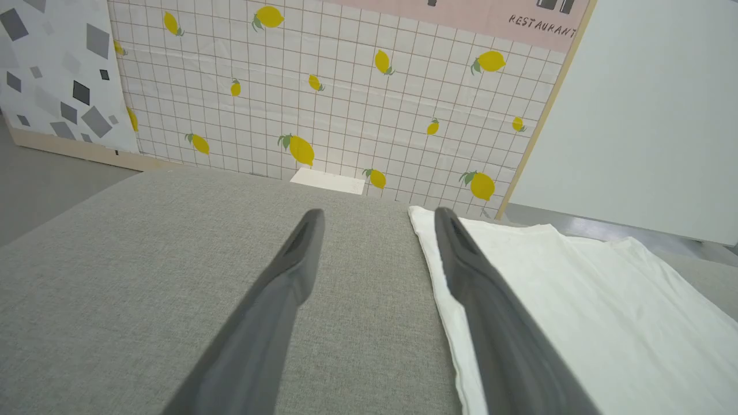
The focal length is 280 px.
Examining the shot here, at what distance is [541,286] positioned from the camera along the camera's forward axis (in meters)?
0.30

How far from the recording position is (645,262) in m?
0.38

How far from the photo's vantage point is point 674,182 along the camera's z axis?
1021 mm

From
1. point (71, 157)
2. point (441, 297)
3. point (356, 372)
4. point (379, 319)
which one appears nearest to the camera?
point (356, 372)

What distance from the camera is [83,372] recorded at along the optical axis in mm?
167

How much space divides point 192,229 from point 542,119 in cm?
89.3

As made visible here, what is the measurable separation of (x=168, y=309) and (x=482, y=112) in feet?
2.75

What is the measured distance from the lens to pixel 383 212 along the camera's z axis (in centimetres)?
39.0

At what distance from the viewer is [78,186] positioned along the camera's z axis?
2.999ft

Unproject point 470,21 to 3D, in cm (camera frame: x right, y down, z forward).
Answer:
(26.2, -44.8, 70.5)

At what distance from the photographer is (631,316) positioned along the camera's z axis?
0.28 meters

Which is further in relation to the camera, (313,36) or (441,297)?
(313,36)

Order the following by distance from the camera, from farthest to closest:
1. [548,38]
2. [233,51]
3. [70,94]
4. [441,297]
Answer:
[70,94] > [233,51] > [548,38] > [441,297]

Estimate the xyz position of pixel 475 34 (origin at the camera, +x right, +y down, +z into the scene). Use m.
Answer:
(0.280, -0.421, 0.719)

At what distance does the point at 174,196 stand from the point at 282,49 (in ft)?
1.94

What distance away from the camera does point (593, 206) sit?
43.22 inches

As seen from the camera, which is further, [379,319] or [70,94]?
[70,94]

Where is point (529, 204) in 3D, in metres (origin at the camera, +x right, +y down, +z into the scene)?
(0.649, 0.028, 1.122)

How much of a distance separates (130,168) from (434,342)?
4.084ft

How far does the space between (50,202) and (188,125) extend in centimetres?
47.8

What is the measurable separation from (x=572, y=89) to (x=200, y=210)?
1.10 m

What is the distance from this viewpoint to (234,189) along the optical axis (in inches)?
15.28

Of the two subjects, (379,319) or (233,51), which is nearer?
(379,319)
